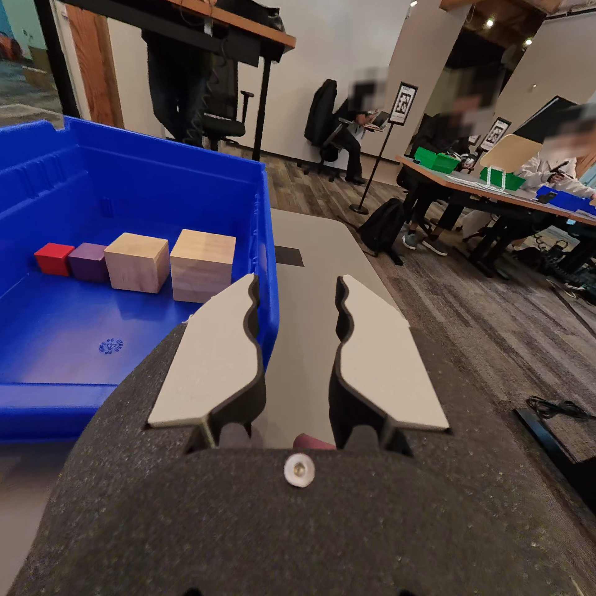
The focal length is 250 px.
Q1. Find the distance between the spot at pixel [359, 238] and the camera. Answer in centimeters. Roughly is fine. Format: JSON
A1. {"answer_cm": 238}

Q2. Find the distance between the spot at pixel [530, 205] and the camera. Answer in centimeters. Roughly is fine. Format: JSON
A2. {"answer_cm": 180}

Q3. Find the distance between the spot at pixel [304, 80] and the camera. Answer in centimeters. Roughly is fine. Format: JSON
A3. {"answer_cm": 348}

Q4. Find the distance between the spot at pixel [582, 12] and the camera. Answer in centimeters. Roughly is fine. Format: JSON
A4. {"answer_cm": 421}

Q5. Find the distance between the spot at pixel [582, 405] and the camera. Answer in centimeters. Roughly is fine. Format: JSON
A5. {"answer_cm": 136}

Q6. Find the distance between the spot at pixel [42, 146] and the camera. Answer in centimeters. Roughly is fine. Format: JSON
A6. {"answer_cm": 23}

